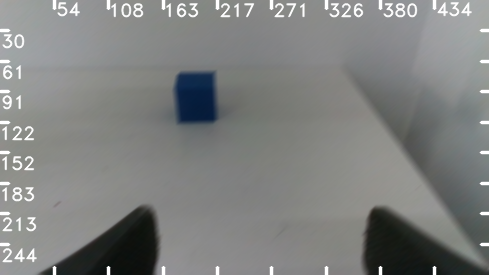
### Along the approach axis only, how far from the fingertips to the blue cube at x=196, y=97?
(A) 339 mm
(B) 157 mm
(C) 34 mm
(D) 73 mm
A

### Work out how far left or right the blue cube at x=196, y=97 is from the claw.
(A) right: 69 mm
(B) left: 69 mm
B

